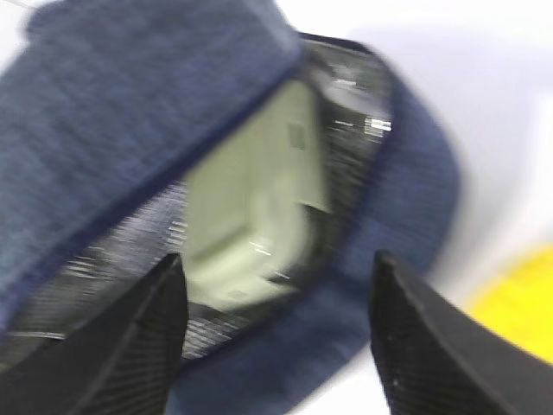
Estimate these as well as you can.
Find the distance between the spot at pixel (511, 323) and the camera. 17.0 cm.
Determine the distance from the spot at pixel (518, 146) to the spot at pixel (68, 392). 19.7 cm.
From where the camera is, is the spot at pixel (139, 298) the more distant one compared to the spot at pixel (524, 42)? No.
Please determine how far apart the spot at pixel (524, 42) and the spot at pixel (511, 323) are. 13.0 cm.
So how far away from us is the spot at pixel (391, 373) in this picture? 10.2 cm.
